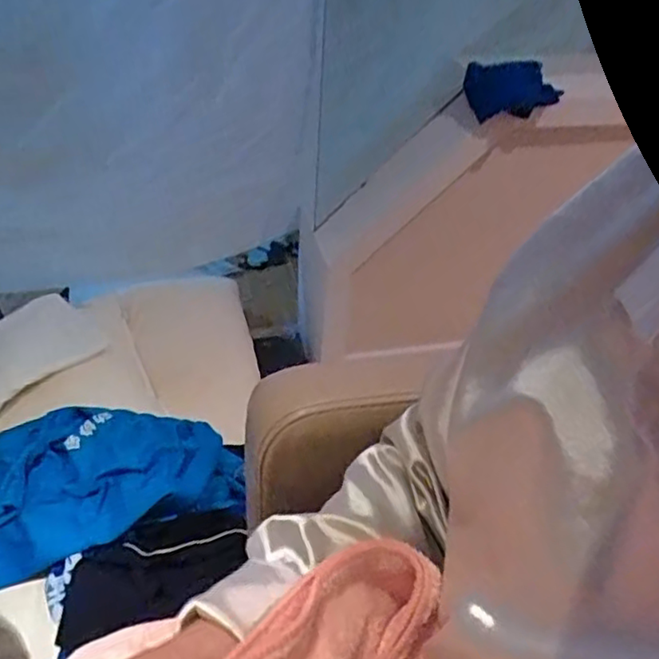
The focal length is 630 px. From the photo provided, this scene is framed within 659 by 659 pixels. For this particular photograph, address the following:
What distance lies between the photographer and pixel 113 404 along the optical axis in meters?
1.085

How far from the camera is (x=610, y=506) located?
0.230 meters

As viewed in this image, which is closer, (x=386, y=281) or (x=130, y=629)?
(x=130, y=629)

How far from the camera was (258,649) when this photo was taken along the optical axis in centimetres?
26.4

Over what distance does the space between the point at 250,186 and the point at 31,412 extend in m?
0.554

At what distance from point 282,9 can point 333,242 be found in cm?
45.1

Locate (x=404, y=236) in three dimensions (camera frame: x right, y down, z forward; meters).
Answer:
(0.136, -0.168, 1.137)

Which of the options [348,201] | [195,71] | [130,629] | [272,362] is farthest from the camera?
[272,362]

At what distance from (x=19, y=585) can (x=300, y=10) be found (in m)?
0.927

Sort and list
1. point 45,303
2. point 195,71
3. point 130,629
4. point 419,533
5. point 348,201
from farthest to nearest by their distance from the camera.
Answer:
point 348,201 → point 45,303 → point 195,71 → point 130,629 → point 419,533

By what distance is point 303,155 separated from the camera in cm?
118.9

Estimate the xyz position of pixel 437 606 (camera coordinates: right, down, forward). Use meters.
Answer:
(0.052, 0.134, 0.305)

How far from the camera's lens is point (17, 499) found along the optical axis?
81.9 cm

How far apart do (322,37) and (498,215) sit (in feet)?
1.435

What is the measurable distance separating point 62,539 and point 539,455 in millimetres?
721

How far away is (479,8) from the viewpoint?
1.161 metres

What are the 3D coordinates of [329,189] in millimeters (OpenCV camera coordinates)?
(1, -294, 1321)

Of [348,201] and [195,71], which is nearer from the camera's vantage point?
[195,71]

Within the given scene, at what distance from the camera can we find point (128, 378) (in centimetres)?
108.2

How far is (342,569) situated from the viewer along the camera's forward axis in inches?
11.82

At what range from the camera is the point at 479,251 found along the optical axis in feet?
3.872

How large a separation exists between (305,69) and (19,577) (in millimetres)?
879

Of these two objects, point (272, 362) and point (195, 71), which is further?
point (272, 362)
